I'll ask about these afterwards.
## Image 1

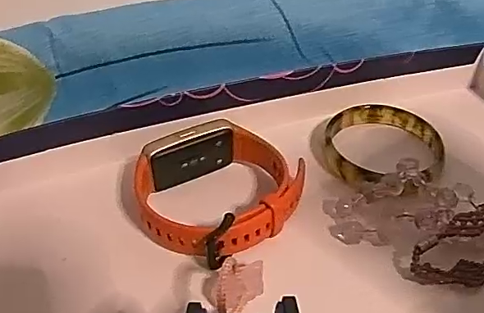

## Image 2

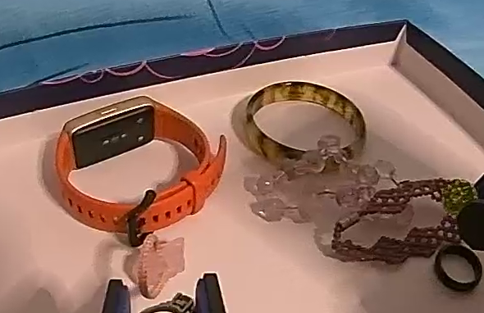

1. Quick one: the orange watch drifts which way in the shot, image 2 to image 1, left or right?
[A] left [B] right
[B]
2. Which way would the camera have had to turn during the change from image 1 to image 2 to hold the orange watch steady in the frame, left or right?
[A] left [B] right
[A]
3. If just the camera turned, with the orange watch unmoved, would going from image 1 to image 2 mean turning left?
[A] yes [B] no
[B]
